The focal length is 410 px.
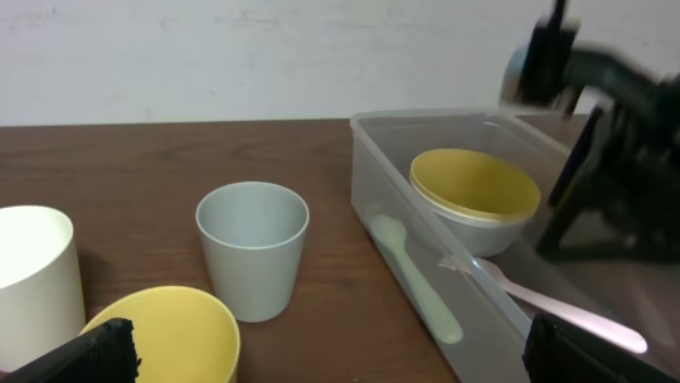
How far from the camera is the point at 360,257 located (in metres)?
0.379

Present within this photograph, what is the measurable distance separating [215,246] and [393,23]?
44.6cm

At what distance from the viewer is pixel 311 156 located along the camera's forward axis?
53.1 centimetres

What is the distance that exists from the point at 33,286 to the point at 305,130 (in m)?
0.421

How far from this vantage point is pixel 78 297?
0.263 m

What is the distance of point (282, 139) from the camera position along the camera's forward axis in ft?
1.851

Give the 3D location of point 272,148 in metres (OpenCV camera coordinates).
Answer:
(-0.090, -0.058, 0.540)

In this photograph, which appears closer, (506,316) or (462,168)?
(506,316)

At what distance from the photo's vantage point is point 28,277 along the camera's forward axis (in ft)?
0.697

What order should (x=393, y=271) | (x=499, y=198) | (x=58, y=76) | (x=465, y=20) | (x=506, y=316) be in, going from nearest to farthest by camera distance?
(x=506, y=316), (x=393, y=271), (x=499, y=198), (x=58, y=76), (x=465, y=20)

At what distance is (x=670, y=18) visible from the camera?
2.240 feet

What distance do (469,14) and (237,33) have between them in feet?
1.086

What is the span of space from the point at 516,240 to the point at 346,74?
33.0 centimetres

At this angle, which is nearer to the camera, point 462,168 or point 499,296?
point 499,296

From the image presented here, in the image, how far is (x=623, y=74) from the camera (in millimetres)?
213

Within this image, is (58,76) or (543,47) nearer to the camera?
(543,47)

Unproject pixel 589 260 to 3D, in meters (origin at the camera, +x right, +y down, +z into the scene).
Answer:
(0.147, 0.040, 0.245)

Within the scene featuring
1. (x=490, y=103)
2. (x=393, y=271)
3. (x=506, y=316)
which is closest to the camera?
(x=506, y=316)

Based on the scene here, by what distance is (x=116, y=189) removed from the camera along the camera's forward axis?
42.4 cm

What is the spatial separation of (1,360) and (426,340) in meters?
0.280

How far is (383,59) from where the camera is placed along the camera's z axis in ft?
1.975

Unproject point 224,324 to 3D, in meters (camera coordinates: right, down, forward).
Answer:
(-0.060, 0.069, 0.209)

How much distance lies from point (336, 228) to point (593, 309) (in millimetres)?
233
